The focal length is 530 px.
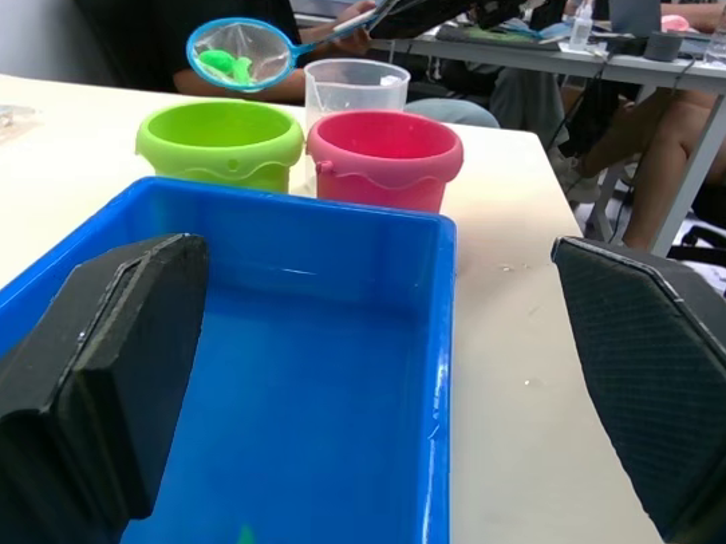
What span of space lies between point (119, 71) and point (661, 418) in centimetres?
100.5

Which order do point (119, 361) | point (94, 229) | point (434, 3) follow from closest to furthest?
point (119, 361) < point (94, 229) < point (434, 3)

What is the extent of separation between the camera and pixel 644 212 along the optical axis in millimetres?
1387

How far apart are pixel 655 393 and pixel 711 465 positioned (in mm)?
11

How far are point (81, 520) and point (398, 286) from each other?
265 mm

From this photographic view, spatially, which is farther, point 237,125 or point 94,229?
point 237,125

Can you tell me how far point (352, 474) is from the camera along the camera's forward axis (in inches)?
9.09

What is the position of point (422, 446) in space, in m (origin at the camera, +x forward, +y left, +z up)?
(0.174, -0.020, -0.058)

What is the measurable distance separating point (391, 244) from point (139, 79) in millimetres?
811

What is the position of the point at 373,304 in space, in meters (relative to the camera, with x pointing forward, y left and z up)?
(0.329, -0.006, -0.020)

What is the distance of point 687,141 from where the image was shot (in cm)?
125.8

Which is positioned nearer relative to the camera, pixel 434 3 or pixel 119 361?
pixel 119 361

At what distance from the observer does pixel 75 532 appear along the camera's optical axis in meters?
0.062

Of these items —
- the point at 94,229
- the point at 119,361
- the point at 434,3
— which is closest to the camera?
the point at 119,361

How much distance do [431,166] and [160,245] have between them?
286 mm

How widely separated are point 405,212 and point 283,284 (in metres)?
0.092

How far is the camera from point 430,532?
0.144 meters

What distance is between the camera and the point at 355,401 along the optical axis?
0.880ft

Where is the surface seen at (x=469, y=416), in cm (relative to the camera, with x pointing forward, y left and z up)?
(27.9, -5.6, -7.6)

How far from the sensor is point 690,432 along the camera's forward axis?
6.4 centimetres

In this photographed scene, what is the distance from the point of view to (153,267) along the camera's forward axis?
7.2 cm

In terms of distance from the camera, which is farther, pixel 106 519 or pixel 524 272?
pixel 524 272

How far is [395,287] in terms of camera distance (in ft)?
1.054
